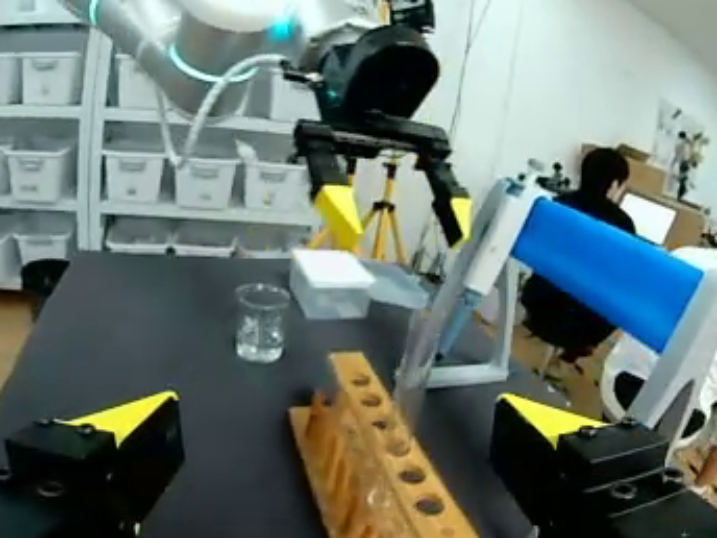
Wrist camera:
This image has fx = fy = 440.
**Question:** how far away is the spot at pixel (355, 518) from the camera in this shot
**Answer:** Approx. 29.0cm

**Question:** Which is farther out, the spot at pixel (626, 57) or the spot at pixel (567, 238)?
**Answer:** The spot at pixel (626, 57)

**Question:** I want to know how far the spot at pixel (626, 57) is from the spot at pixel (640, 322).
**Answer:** Approx. 393.1cm

